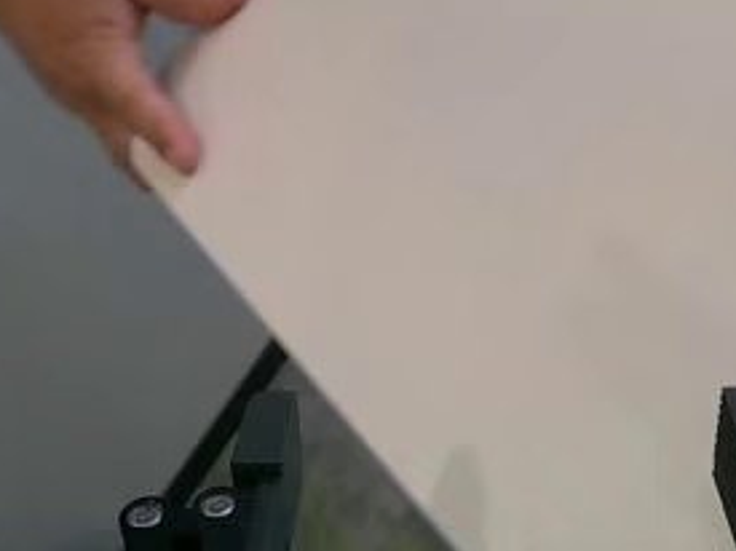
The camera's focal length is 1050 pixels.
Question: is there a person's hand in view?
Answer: yes, there is

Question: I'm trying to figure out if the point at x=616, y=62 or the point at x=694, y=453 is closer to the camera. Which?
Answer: point at x=694, y=453

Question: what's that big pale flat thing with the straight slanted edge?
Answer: it looks like a plain off-white sheet or panel, but i can't tell exactly what it's for.

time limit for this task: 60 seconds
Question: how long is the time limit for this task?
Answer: 60 seconds

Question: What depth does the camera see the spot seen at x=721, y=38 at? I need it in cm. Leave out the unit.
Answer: 23

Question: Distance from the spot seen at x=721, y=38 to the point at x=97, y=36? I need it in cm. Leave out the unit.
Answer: 30

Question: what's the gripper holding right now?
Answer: nothing that i can see

